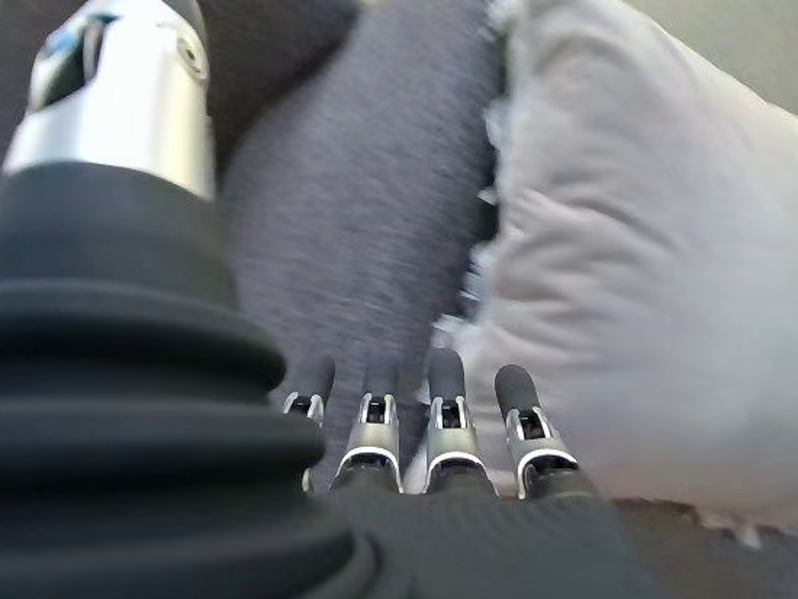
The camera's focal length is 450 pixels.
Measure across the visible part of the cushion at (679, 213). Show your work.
Real size ≈ 30.2 cm
Edges: (650, 500), (696, 55)
Size in pixels = sqrt((696 - 650)^2 + (500 - 55)^2) = 447 px
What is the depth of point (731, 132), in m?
0.29
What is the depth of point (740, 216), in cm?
28.6
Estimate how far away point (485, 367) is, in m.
0.30
